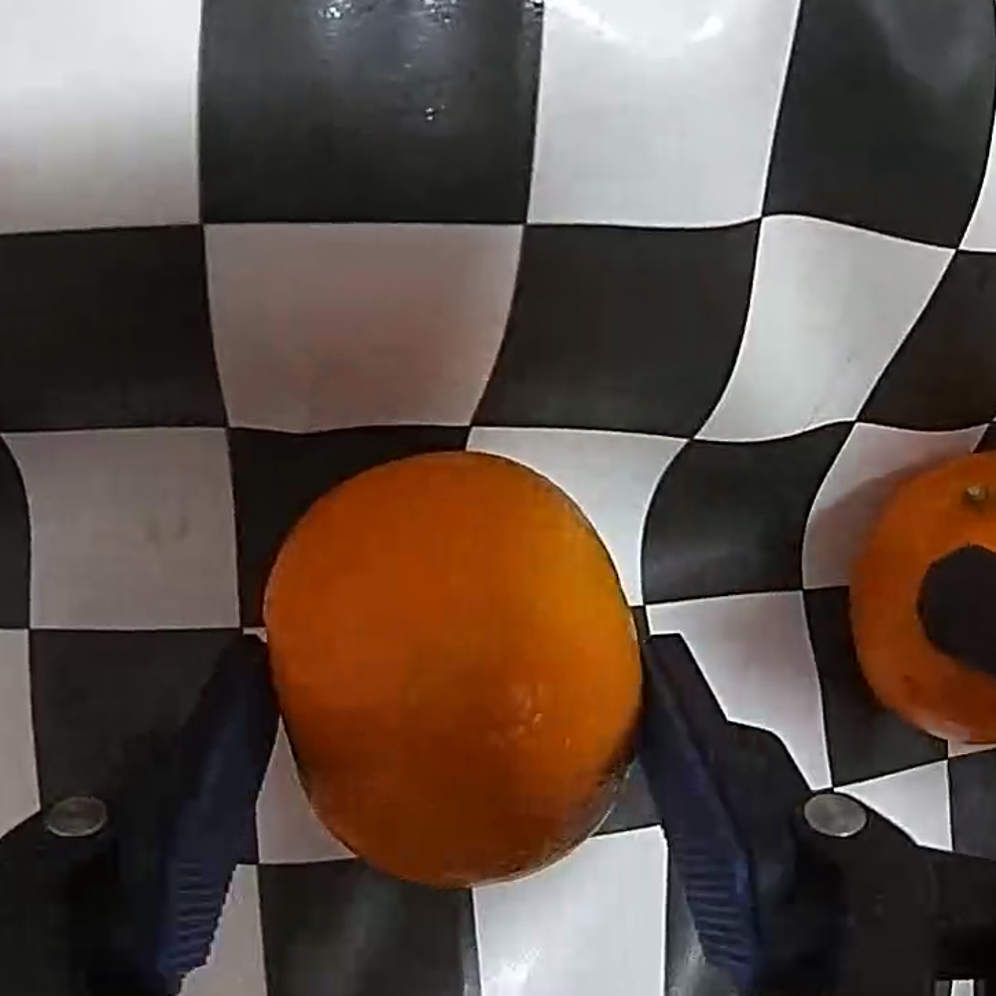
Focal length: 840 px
Q1. how far away is the round orange citrus fruit at [454, 647] from the camera in this shot
A1. Approximately 9.8 cm.

Q2. For my lab report, what is the width of the round orange citrus fruit at [454, 647]?
A2. Approximately 4.7 cm.

